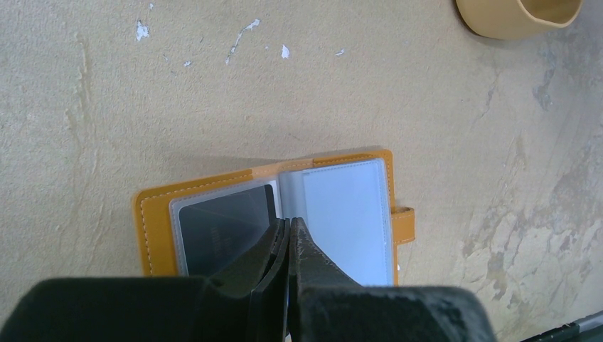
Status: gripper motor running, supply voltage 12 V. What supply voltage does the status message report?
The status message reports a supply voltage of 12 V.
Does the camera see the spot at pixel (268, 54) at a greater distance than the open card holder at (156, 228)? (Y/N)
Y
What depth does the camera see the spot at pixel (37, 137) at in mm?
124 mm
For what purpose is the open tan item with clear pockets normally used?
It is normally used to hold and carry cards.
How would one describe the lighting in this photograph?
The lighting is soft and diffuse, with only faint shadows.
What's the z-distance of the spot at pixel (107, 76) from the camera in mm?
133 mm
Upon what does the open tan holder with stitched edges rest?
On a worn beige surface.
